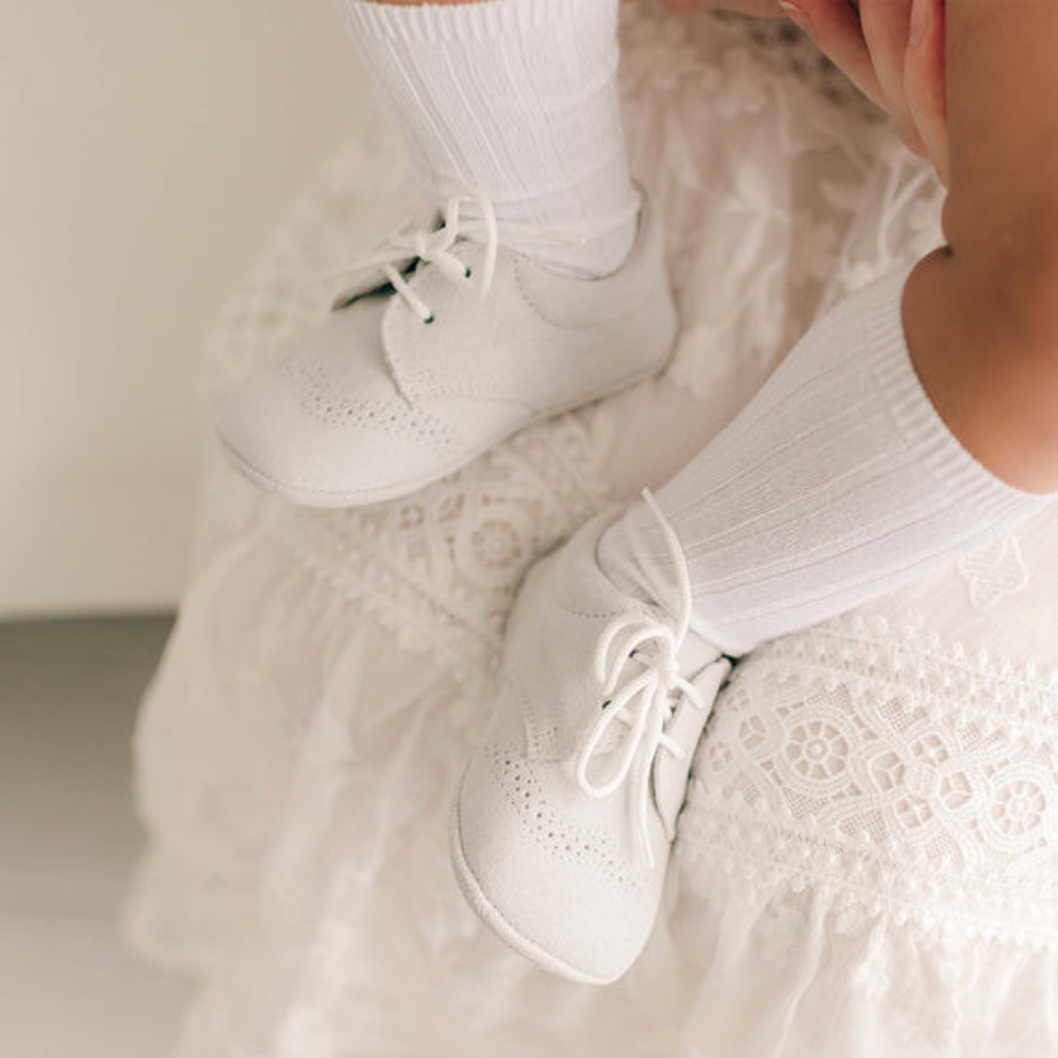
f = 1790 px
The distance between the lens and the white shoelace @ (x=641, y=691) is 40 cm.
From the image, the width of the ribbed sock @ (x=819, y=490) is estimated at 5 cm.
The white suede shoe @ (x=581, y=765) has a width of 5 cm.
